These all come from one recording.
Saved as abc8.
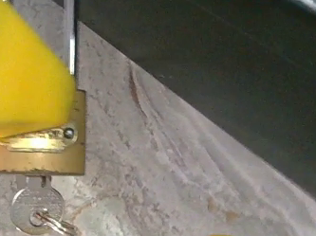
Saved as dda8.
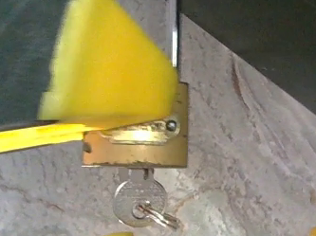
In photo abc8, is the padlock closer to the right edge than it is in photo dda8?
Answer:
No
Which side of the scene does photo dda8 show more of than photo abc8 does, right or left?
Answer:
Left
